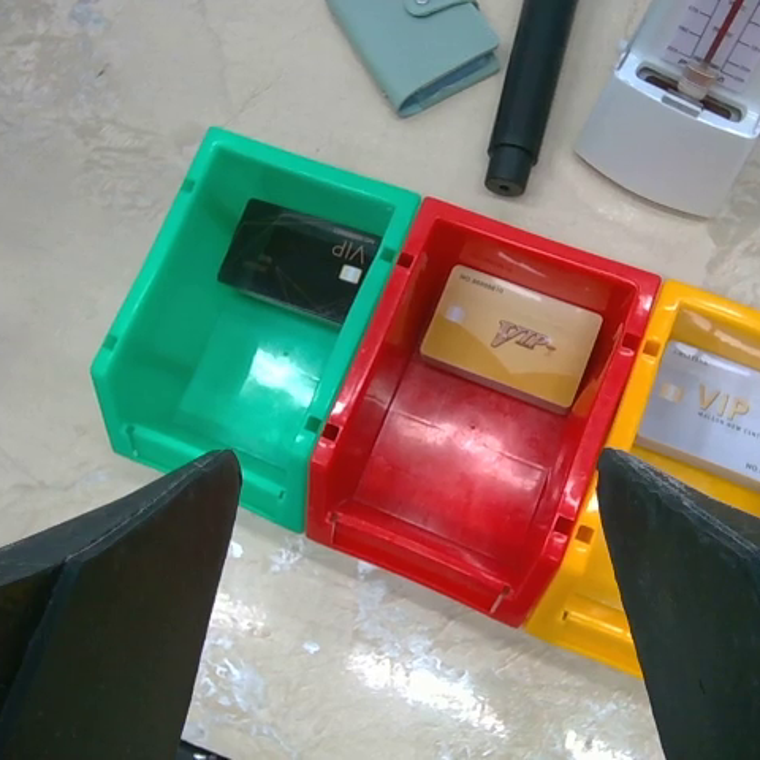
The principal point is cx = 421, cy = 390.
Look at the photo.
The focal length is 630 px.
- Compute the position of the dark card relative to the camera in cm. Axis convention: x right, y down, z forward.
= (-6.6, -7.3, 35.4)
